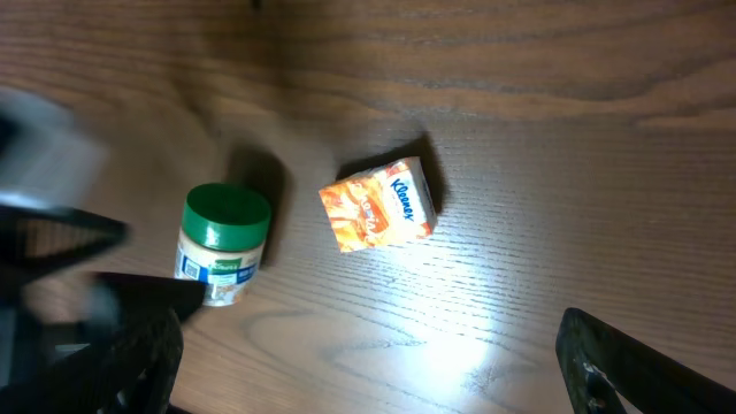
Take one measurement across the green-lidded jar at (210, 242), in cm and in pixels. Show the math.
Actual span ≈ 6.2 cm
Opposite edges: (179, 235), (260, 255)
Span in the image = √((260 - 179)² + (255 - 235)²) = 83 px
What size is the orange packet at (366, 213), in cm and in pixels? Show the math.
Actual span ≈ 7.5 cm
Opposite edges: (331, 225), (428, 193)
Span in the image = √((428 - 331)² + (225 - 193)²) = 102 px
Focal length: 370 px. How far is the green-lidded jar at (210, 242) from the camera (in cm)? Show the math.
Depth = focal length × actual span / span in the image = 370 × 6.2 / 83 = 27.6 cm
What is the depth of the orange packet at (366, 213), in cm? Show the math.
Depth = focal length × actual span / span in the image = 370 × 7.5 / 102 = 27.2 cm
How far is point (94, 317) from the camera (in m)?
0.16
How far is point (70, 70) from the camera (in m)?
0.36
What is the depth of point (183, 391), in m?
0.47
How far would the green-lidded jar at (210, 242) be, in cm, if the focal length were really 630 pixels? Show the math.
Depth = focal length × actual span / span in the image = 630 × 6.2 / 83 = 47.1 cm
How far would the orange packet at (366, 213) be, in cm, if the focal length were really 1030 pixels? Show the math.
Depth = focal length × actual span / span in the image = 1030 × 7.5 / 102 = 75.7 cm
